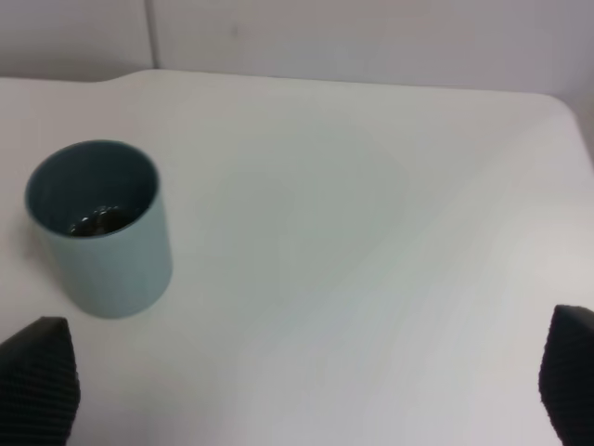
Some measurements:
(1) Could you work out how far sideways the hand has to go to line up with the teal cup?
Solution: Left 12.8 centimeters.
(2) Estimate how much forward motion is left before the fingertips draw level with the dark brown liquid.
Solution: 23.9 centimeters.
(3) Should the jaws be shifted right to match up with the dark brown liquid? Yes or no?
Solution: No.
